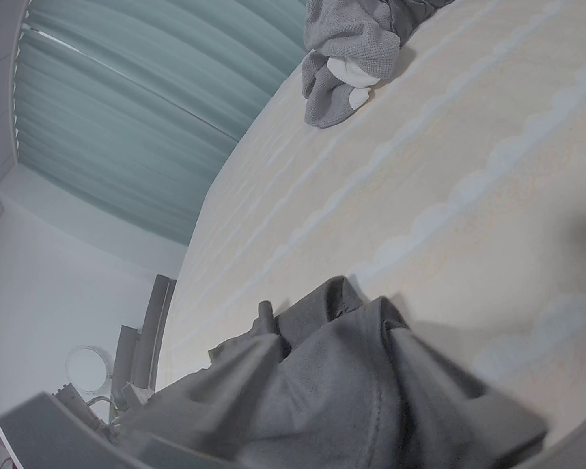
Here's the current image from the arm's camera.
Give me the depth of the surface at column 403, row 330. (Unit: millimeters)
That's 88 millimeters.
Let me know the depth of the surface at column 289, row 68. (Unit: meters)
Roughly 1.134 meters from the viewpoint.
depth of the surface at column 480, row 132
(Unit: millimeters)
Around 86 millimeters.
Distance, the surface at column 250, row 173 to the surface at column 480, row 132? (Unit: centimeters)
49.3 centimeters or so.
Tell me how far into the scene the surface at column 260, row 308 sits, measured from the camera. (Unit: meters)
0.183 meters from the camera.
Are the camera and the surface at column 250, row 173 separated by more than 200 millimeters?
yes
